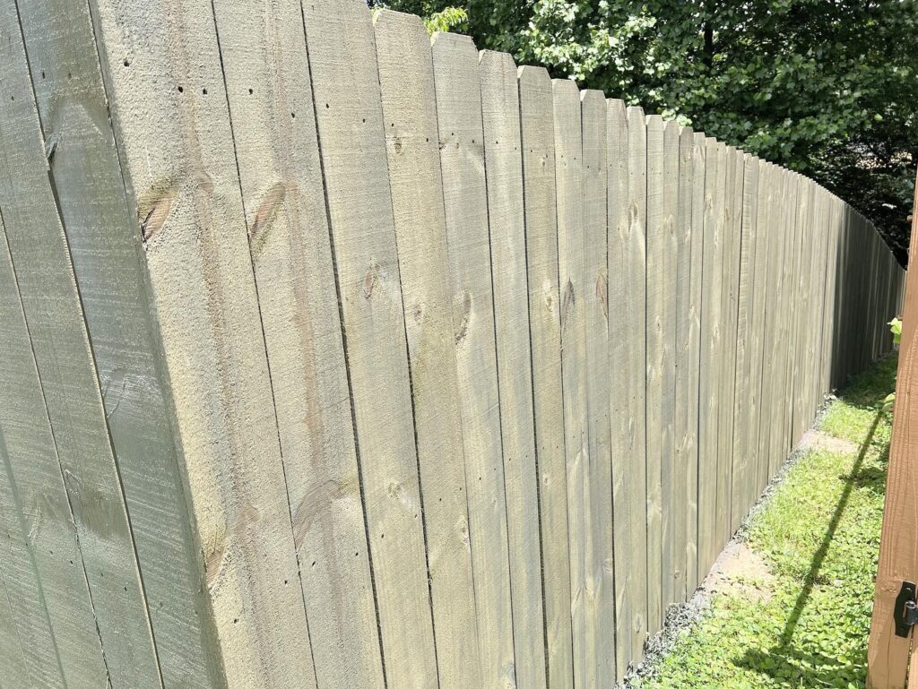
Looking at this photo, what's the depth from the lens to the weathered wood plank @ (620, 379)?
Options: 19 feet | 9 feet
9 feet
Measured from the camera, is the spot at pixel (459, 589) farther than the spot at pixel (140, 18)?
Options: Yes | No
Yes
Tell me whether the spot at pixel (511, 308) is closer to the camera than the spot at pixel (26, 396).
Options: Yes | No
No
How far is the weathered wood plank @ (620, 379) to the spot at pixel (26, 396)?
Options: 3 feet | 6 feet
6 feet
